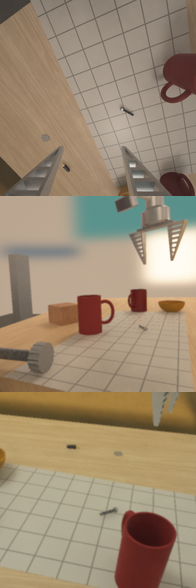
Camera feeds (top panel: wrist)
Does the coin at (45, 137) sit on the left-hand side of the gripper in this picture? Yes
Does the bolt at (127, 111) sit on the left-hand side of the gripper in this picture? No
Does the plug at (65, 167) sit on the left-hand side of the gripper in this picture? Yes
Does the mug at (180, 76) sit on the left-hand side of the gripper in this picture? No
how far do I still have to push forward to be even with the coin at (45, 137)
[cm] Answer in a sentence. The along-axis distance from the fingertips to the coin at (45, 137) works out to 18 centimetres.
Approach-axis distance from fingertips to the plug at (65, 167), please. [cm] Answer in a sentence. The remaining forward travel before the fingers are even with the plug at (65, 167) is 17 centimetres.
